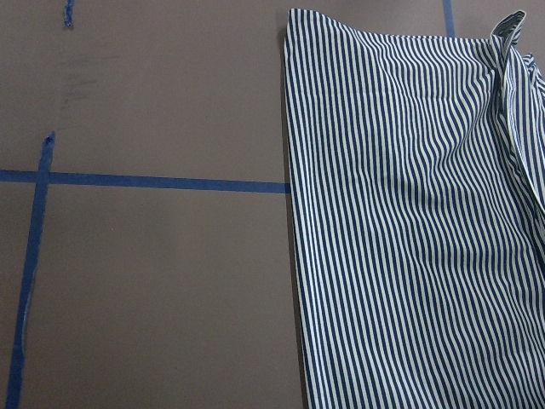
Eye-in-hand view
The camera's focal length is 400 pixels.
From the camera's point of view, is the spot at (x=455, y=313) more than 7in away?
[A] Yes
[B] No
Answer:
[A]
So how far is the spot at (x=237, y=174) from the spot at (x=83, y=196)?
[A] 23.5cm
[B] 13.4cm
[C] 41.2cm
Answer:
[B]
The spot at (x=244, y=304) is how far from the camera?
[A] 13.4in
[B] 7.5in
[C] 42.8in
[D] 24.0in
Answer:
[A]
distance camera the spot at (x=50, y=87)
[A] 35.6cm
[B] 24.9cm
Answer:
[A]
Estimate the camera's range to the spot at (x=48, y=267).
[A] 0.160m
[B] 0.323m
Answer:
[B]
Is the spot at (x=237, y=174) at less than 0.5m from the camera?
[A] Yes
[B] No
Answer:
[A]
